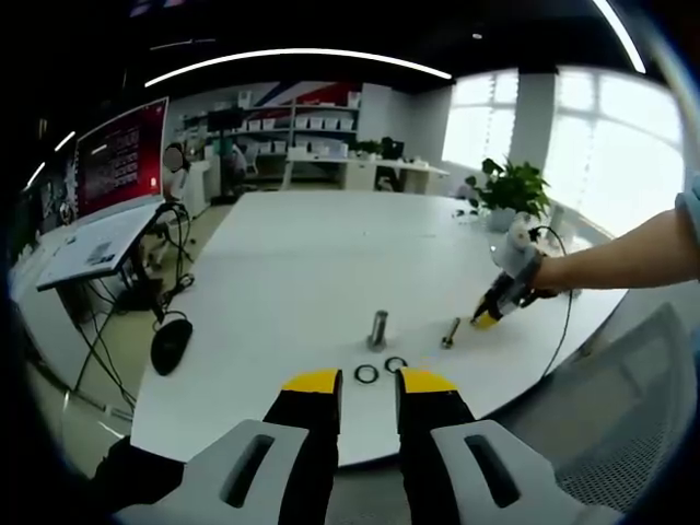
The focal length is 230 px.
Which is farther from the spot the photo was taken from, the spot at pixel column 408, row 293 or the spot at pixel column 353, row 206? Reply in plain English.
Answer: My answer is the spot at pixel column 353, row 206.
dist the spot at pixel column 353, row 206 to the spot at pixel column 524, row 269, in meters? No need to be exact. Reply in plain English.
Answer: Straight line: 0.79 metres.
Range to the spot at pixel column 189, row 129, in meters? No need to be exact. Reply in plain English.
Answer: Somewhere near 3.31 metres.
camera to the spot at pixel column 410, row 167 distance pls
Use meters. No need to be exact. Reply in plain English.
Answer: 3.28 metres or so.
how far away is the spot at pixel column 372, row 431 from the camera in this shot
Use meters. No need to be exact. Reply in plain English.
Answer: Close to 0.23 metres.
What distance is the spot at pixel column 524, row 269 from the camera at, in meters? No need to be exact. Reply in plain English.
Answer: Somewhere near 0.30 metres.
